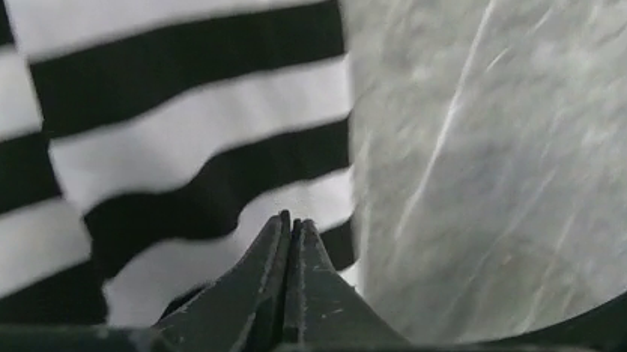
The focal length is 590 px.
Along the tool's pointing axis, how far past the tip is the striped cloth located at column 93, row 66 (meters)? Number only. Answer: 0.030
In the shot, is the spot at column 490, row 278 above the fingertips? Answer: No.
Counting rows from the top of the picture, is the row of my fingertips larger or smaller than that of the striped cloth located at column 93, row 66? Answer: Larger.
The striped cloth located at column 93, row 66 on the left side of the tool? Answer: Yes.
